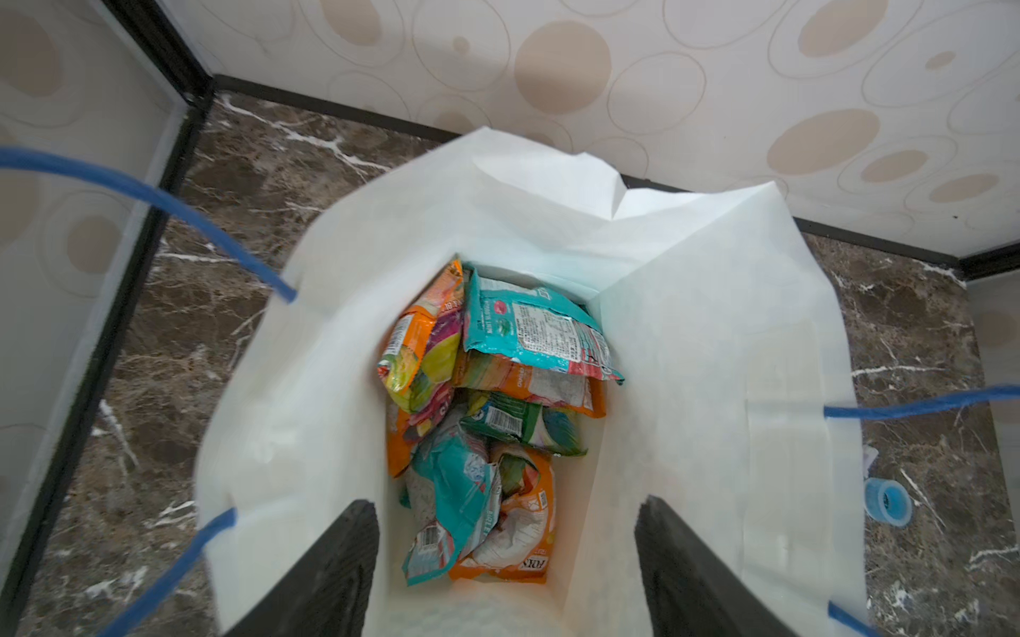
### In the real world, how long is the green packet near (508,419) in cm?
11.2

